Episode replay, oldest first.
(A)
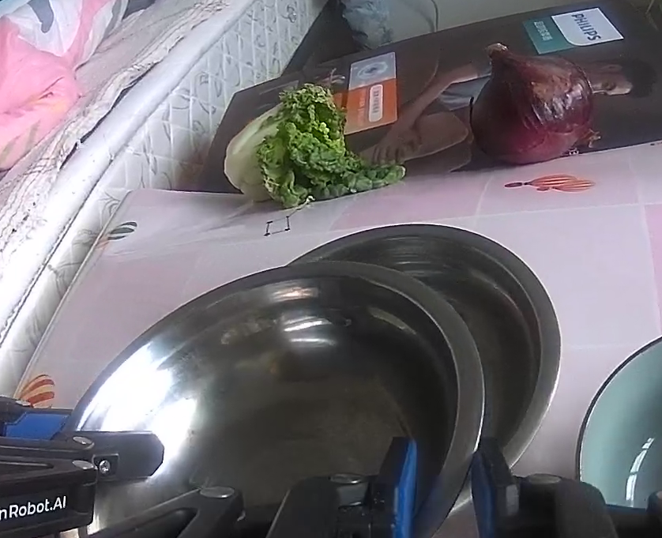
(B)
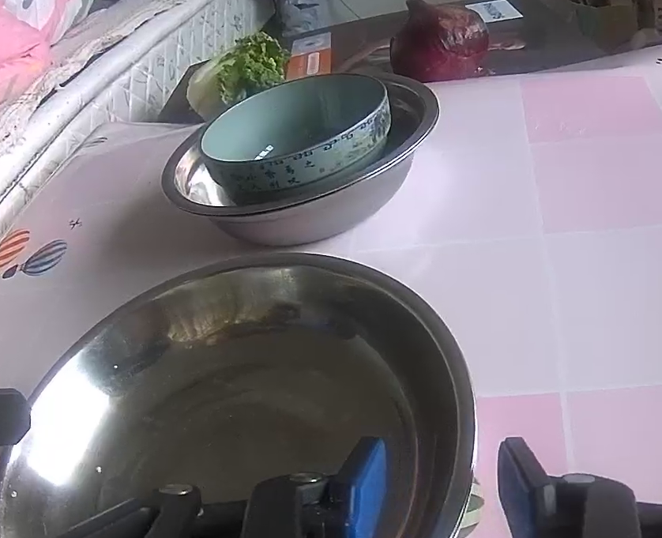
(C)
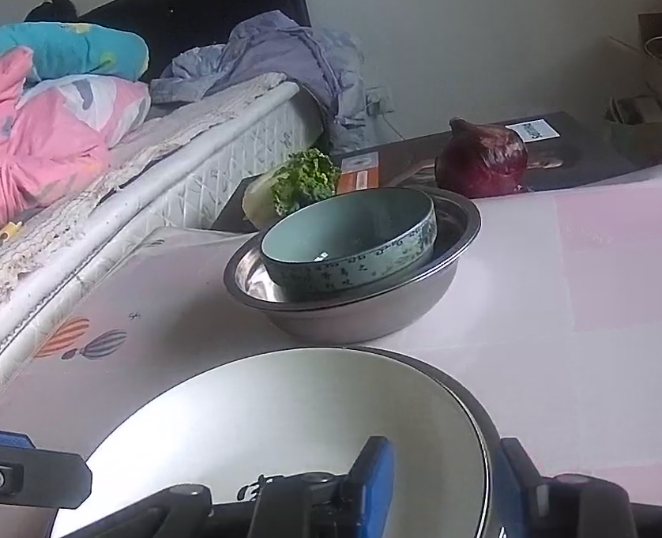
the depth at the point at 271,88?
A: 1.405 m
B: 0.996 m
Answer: A
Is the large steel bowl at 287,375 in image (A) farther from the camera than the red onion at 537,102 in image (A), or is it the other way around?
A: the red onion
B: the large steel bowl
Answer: A
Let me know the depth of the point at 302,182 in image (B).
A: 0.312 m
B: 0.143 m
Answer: A
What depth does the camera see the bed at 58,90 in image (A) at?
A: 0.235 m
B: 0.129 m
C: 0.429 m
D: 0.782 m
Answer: D
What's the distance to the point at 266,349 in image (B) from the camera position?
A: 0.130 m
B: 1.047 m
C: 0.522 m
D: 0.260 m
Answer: D
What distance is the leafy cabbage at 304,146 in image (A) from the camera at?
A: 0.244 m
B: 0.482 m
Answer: B
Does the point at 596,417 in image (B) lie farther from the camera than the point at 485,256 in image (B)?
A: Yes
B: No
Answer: B
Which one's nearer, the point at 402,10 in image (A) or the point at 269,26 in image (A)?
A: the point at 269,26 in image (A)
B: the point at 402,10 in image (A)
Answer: A
